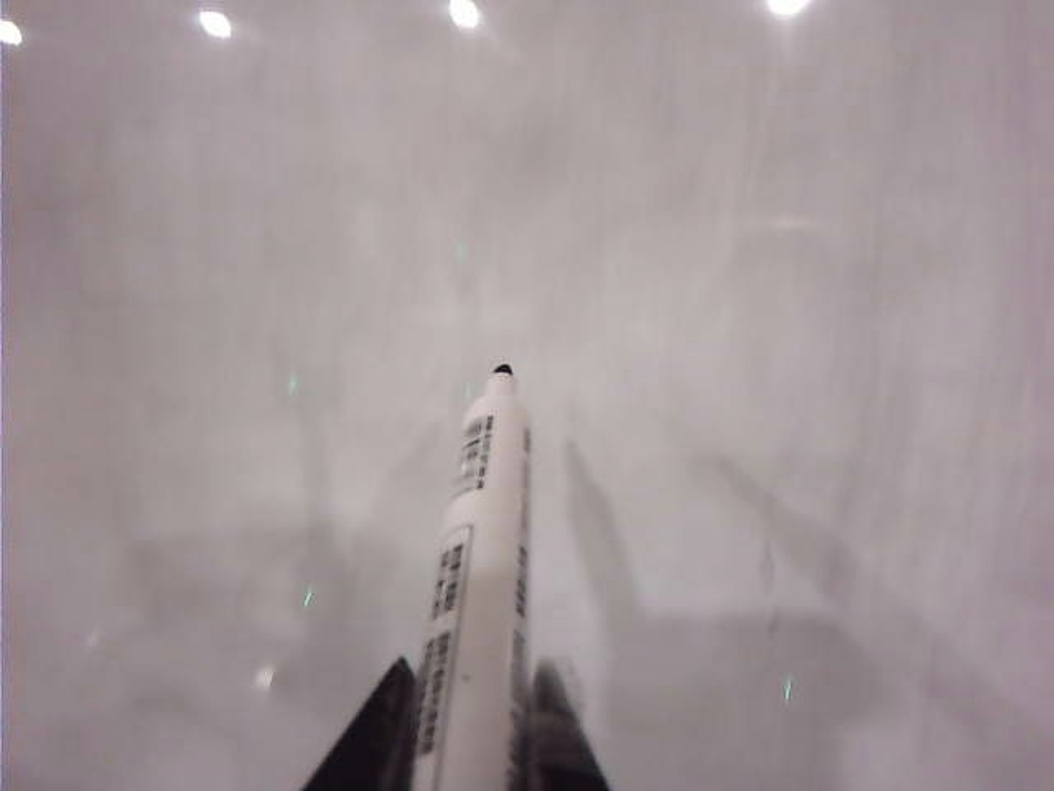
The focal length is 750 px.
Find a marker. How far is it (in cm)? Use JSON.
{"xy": [473, 666], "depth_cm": 9.4}
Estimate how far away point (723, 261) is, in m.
0.216
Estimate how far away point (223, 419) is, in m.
0.281
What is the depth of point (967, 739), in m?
0.218
